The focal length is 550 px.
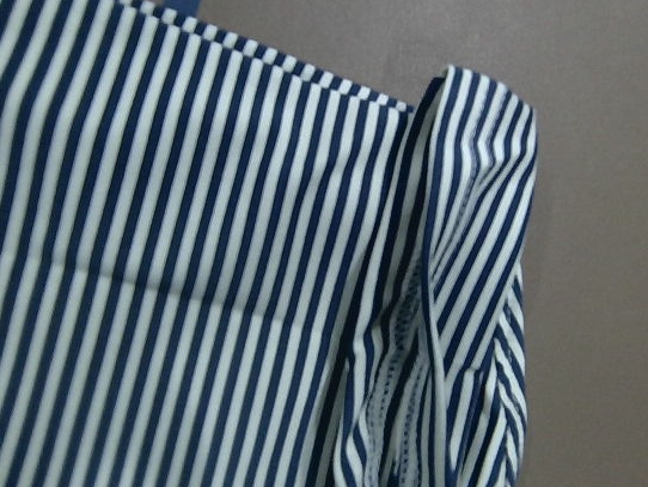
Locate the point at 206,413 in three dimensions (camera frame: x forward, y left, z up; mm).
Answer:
(159, 33, -48)

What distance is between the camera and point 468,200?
158 millimetres

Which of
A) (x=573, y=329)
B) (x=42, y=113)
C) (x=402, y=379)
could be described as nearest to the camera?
(x=42, y=113)

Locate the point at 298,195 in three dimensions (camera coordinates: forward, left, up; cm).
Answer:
(16.3, 0.8, 1.4)

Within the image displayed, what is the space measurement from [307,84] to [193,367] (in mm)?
89

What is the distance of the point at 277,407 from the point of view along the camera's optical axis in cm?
16.4

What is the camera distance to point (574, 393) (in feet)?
0.631

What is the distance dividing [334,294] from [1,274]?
0.090 metres

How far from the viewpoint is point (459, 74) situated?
155 mm

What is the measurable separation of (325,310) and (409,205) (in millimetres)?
41

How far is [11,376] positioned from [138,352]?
0.102ft

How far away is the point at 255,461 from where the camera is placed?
163 millimetres

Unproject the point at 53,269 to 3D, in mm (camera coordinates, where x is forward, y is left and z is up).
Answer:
(150, 72, -7)

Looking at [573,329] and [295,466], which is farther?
[573,329]

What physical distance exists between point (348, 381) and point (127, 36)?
0.115 metres

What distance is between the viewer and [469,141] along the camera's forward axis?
159 mm

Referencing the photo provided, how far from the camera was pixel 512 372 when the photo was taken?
18.2 cm

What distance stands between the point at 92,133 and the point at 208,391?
7.8cm

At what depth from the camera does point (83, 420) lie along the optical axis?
15.1 centimetres

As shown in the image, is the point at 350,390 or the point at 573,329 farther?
the point at 573,329

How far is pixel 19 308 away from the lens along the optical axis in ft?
0.486

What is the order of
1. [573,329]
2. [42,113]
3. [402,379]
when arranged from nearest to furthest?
1. [42,113]
2. [402,379]
3. [573,329]
